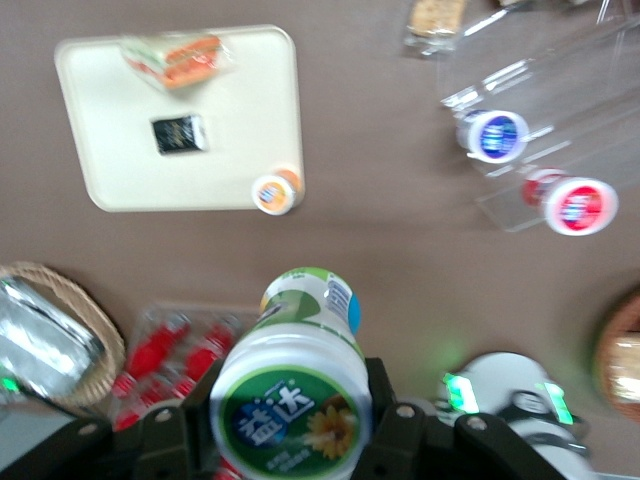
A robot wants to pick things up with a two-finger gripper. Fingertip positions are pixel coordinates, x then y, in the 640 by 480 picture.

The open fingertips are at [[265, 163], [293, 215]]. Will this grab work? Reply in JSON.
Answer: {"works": true}

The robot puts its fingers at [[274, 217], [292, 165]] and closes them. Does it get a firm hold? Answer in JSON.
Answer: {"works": true}

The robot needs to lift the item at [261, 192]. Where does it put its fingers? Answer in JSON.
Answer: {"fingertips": [[259, 170], [296, 210]]}

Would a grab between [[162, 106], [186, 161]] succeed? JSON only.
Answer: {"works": true}

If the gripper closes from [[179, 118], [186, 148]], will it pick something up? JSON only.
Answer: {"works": false, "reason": "too_narrow"}

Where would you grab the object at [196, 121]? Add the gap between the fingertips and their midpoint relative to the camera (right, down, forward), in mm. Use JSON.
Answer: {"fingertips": [[177, 109], [188, 156]], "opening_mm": 73, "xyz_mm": [-225, -171, 612]}

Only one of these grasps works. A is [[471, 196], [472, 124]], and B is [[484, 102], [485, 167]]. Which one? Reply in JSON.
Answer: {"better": "B", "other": "finger_hits_object"}

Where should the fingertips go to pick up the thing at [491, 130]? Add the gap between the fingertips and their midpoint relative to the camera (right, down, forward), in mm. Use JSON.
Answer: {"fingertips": [[476, 166], [503, 101]], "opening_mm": 74, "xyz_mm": [185, -119, 431]}

